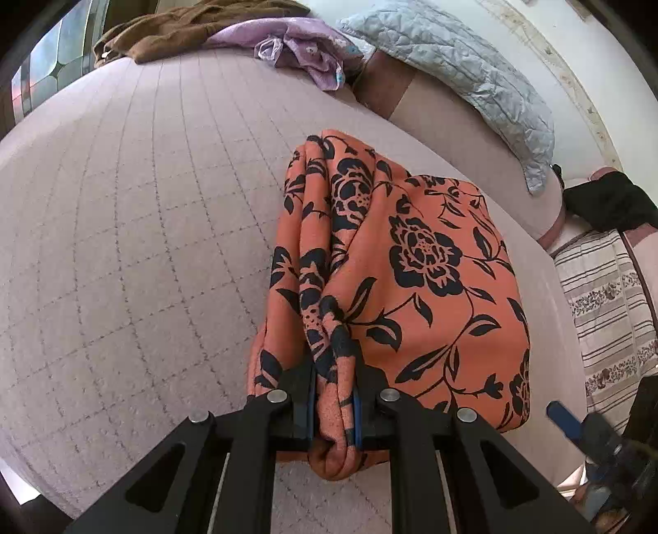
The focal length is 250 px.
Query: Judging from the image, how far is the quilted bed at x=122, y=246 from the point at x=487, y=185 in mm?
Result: 746 millimetres
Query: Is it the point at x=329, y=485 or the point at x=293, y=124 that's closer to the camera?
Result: the point at x=329, y=485
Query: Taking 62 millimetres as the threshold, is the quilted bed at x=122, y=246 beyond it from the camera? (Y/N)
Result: Y
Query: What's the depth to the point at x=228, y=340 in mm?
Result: 134 millimetres
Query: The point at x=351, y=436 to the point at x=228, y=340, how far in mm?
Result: 91 millimetres
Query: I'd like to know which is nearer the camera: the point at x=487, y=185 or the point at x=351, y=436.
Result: the point at x=351, y=436
